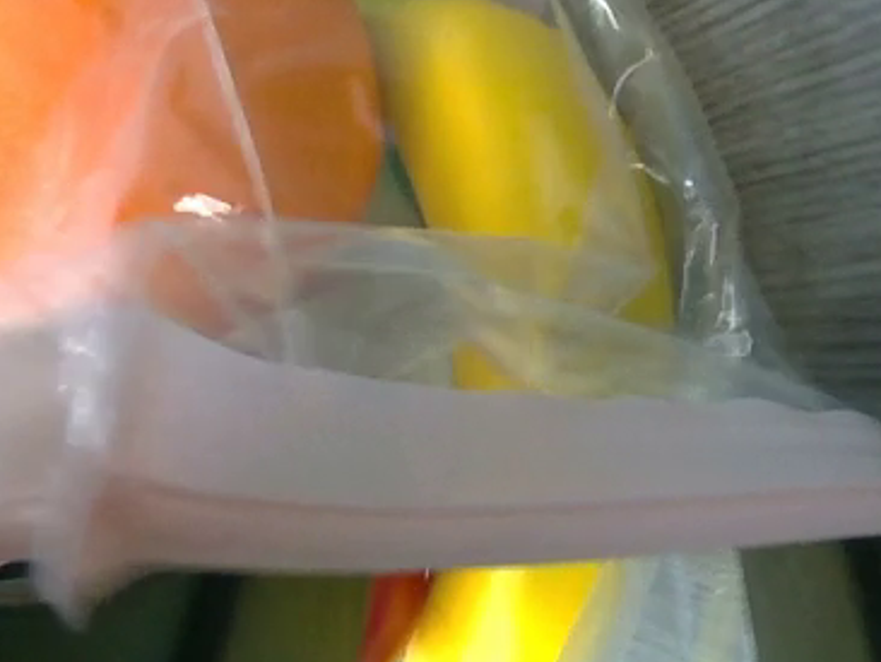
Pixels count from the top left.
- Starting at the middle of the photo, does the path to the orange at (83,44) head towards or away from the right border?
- Away from.
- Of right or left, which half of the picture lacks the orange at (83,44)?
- Right.
